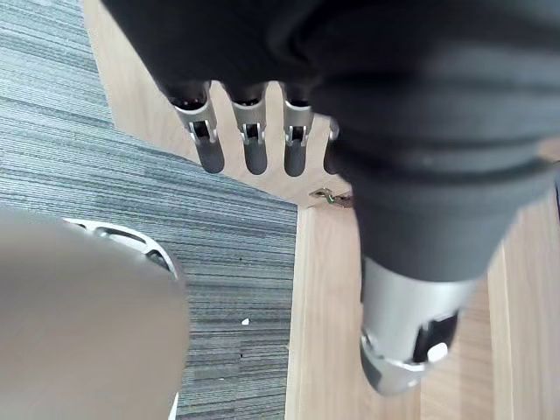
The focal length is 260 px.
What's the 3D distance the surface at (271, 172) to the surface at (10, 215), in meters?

0.432 m.

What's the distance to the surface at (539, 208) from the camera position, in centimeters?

30.2 cm.

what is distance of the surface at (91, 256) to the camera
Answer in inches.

3.5 in.

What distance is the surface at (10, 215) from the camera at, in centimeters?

8.3 cm.

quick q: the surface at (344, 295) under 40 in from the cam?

Yes.

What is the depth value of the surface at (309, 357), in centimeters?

57.7 cm.

